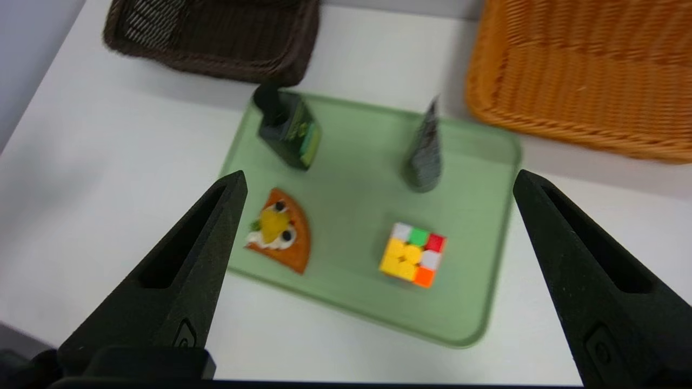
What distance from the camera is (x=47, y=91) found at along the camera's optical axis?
2.017ft

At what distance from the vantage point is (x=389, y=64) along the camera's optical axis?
1.658 feet

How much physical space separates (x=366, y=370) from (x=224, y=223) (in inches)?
14.11

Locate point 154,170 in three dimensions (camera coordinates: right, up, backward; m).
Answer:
(-0.293, 0.040, -0.526)

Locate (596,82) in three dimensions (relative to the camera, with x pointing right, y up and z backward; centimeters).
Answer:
(31.1, 14.3, -43.6)

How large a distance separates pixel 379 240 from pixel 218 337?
0.236 meters

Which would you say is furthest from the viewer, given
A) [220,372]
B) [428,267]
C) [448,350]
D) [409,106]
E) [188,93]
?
[188,93]

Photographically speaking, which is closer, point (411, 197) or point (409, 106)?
point (411, 197)

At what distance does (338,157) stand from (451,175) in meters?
0.150

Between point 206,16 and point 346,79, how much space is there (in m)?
0.276

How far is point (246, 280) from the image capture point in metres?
0.453

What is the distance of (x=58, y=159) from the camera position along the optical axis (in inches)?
22.31

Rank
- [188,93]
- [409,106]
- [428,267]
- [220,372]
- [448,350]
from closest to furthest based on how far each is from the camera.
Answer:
[428,267]
[448,350]
[220,372]
[409,106]
[188,93]

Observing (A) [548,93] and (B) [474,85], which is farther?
(A) [548,93]

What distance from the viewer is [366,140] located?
47.6 centimetres

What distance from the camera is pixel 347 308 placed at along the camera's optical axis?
1.373 ft

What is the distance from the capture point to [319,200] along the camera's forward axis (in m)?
0.464

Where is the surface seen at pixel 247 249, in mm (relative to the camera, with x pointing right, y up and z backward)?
(-133, -70, -462)

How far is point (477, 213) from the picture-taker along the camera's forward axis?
0.423m

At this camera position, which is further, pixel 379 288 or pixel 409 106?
pixel 409 106

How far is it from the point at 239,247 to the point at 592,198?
17.24 inches

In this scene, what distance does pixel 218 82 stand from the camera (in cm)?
55.0

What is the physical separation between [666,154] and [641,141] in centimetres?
2.7
